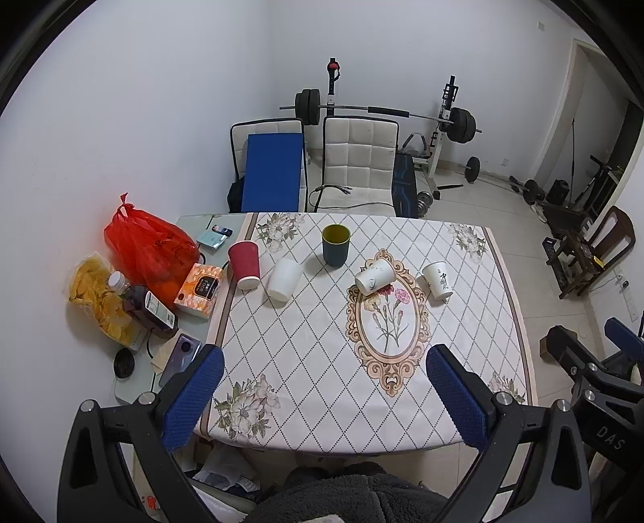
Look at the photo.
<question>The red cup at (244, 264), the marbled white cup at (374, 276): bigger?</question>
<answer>Setting the red cup at (244, 264) against the marbled white cup at (374, 276), the bigger one is the red cup.</answer>
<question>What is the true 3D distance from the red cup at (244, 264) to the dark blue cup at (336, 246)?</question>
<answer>The estimated distance from the dark blue cup at (336, 246) to the red cup at (244, 264) is 23.6 cm.</answer>
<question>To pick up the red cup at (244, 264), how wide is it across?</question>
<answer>The real-world width of the red cup at (244, 264) is close to 7.7 cm.</answer>
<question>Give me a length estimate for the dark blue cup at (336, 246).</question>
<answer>Along its longest axis, the dark blue cup at (336, 246) measures 11.9 cm.</answer>
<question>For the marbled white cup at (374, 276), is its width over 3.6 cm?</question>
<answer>Yes.</answer>
